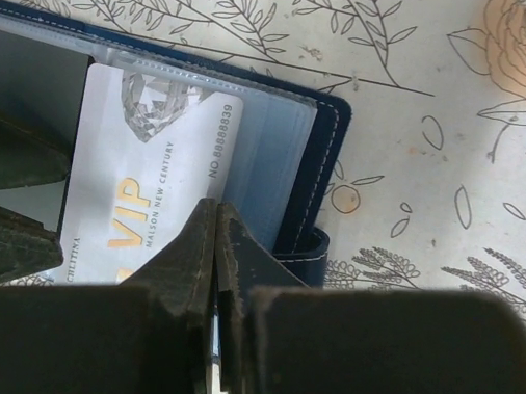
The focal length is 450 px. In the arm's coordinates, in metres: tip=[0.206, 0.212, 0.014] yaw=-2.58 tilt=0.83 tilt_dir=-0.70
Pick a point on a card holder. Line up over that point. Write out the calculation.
Card holder: at (298, 243)
Where the gripper would land: (228, 204)
Error right in the picture ≈ 0.026 m
Error up in the picture ≈ -0.011 m
Picture right, in the arm's axes = (cos(yaw), sin(yaw)) = (cos(-2.58), sin(-2.58)) = (-0.846, -0.533)
Picture up, in the arm's axes = (-sin(yaw), cos(yaw)) = (0.533, -0.846)
Move = error right × picture right + error up × picture up = 0.026 × (-0.846, -0.533) + (-0.011) × (0.533, -0.846) = (-0.028, -0.005) m
Goal = tip + move = (0.206, 0.212) + (-0.028, -0.005) = (0.178, 0.207) m
Distance to move = √((-0.028)² + (-0.005)²) = 0.028 m
Lined up before moving (within 0.02 m)? 0.028 ≥ 0.02, so no
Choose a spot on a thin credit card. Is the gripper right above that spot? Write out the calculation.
Thin credit card: at (158, 125)
Where the gripper would land: (228, 204)
Error right in the picture ≈ -0.020 m
Error up in the picture ≈ 0.029 m
Picture right, in the arm's axes = (cos(yaw), sin(yaw)) = (cos(-2.58), sin(-2.58)) = (-0.846, -0.533)
Picture up, in the arm's axes = (-sin(yaw), cos(yaw)) = (0.533, -0.846)
Move = error right × picture right + error up × picture up = -0.020 × (-0.846, -0.533) + 0.029 × (0.533, -0.846) = (0.032, -0.014) m
Goal = tip + move = (0.206, 0.212) + (0.032, -0.014) = (0.238, 0.198) m
Distance to move = √(0.032² + (-0.014)²) = 0.035 m
Lined up (within 0.02 m)? 0.035 ≥ 0.02, so no
